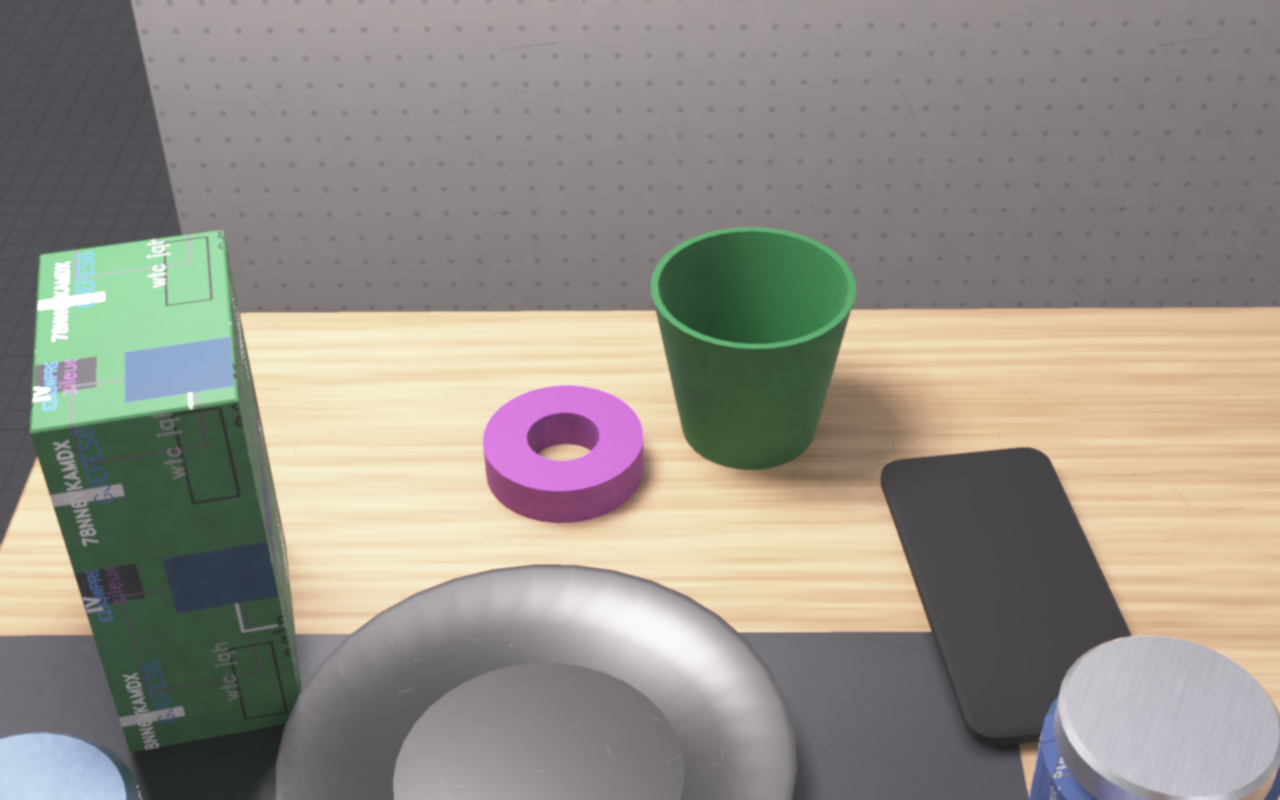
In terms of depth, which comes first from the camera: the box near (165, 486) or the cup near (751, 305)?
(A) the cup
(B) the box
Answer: B
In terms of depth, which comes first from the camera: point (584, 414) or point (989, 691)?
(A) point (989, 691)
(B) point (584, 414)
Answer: A
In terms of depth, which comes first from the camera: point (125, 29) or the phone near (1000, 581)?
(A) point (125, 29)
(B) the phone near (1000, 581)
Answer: B
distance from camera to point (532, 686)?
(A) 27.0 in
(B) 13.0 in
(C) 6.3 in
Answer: A
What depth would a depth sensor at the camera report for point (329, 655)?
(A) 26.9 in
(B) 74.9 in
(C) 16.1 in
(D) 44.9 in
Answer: A
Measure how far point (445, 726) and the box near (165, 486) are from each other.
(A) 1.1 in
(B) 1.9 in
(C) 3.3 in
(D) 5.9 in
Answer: D
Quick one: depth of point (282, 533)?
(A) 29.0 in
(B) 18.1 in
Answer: A
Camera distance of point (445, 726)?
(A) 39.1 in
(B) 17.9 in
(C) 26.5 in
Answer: C
